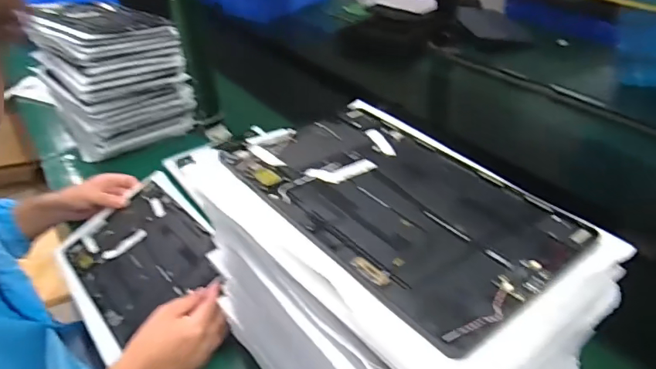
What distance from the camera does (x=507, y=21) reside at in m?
1.413

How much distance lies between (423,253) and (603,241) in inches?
5.15

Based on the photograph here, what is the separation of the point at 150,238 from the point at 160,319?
187 mm

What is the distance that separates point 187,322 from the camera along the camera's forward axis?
0.534 metres

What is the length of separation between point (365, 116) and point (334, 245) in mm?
200

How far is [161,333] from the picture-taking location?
526mm

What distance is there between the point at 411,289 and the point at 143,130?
796 mm

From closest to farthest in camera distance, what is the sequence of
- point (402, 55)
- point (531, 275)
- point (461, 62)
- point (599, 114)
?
point (531, 275), point (599, 114), point (461, 62), point (402, 55)

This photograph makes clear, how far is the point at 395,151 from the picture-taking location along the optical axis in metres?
0.435

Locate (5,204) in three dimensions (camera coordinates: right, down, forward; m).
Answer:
(-0.528, 0.032, 0.783)

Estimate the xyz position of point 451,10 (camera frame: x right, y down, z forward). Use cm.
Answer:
(33.9, -47.8, 131.3)

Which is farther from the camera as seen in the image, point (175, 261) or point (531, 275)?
point (175, 261)

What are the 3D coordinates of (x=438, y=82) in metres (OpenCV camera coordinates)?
(0.333, -0.306, 1.446)

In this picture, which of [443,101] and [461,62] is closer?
[461,62]

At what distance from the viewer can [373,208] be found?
1.193 ft

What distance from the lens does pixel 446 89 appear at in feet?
4.735

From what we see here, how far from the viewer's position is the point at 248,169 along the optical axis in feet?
1.291

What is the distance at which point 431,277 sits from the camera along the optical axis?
0.999ft

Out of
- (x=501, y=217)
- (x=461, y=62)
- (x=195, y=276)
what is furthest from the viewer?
(x=461, y=62)

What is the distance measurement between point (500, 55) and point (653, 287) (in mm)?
805

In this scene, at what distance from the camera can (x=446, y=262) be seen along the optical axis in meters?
0.317

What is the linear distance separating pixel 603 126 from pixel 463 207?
3.128ft

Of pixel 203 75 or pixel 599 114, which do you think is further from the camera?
pixel 599 114
